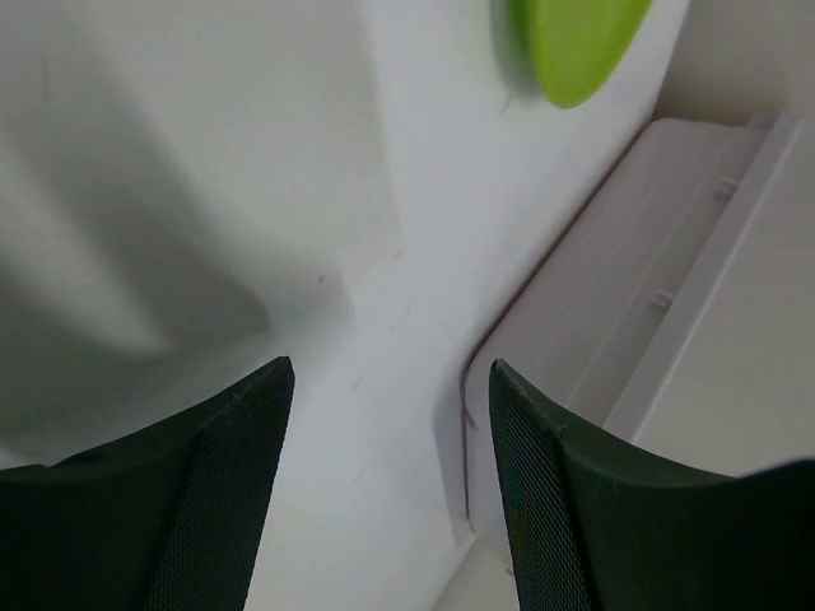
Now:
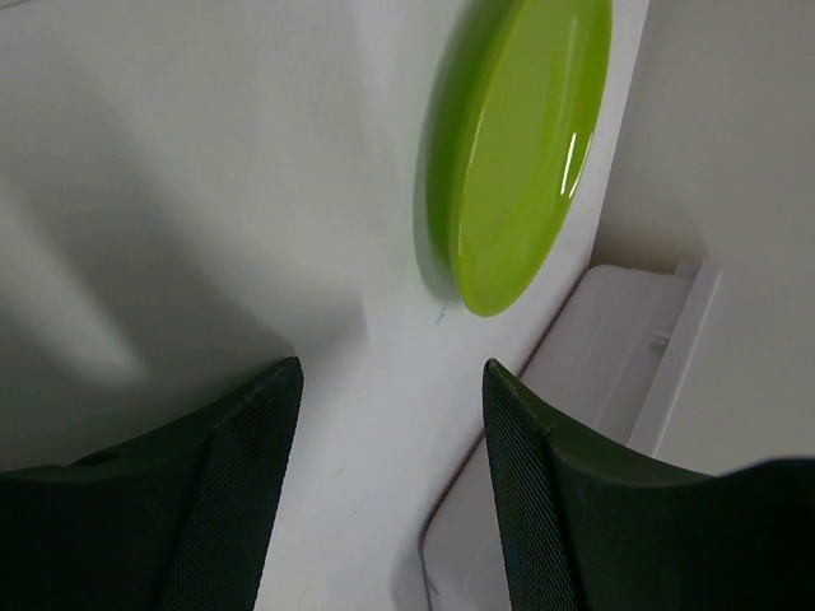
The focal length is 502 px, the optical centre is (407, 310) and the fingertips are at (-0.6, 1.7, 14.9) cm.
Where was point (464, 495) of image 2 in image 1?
[518, 320]
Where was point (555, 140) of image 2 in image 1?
out of view
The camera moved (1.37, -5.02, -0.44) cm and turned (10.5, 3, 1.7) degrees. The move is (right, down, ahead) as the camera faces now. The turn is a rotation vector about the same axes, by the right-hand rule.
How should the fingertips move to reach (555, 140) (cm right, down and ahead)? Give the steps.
In image 1: out of view, so can't triangulate
Estimated depth ≈ 25.8 cm
Right of the camera = (x − centre x) × depth / focal length = (555 − 407) × 25.8 / 502 = 7.6 cm
Down from the camera = (y − centre y) × depth / focal length = (140 − 310) × 25.8 / 502 = -8.7 cm
Offset = (right, down, depth) − fingertips = (7.6, -8.7, 25.8) − (-0.6, 1.7, 14.9) = (8.2, -10.4, 10.9) cm
Between the fingers? no
